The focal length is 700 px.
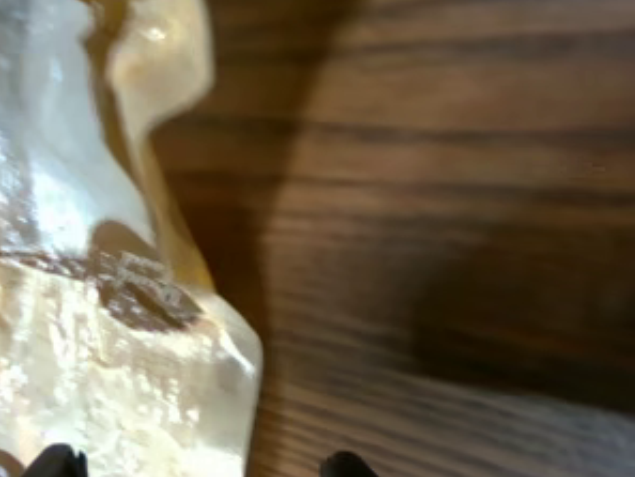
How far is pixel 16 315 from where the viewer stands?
123 millimetres

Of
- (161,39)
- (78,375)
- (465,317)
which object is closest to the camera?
(161,39)

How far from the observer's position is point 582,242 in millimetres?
82

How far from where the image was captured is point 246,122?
100 millimetres

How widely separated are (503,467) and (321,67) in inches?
2.48

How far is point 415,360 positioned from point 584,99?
0.046 metres

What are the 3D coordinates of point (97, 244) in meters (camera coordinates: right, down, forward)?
(-0.036, 0.001, 0.109)

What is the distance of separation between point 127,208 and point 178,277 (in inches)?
0.62

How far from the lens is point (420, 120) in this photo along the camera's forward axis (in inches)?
3.35

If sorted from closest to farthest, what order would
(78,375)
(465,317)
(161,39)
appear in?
(161,39), (465,317), (78,375)

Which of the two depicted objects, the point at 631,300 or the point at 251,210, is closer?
the point at 631,300

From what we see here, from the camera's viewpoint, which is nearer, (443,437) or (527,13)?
(527,13)

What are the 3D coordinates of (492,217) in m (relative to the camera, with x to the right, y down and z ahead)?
(0.020, -0.003, 0.086)

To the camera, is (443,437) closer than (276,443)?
Yes

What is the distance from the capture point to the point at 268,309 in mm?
117

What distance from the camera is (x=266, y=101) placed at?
0.316ft

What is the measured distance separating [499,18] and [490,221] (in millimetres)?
24

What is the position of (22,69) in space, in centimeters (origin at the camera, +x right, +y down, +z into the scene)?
(-3.9, -2.3, 8.8)

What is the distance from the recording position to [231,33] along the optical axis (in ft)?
0.308

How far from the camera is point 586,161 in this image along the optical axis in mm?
77

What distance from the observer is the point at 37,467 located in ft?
0.262

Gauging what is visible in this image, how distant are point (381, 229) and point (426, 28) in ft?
0.093
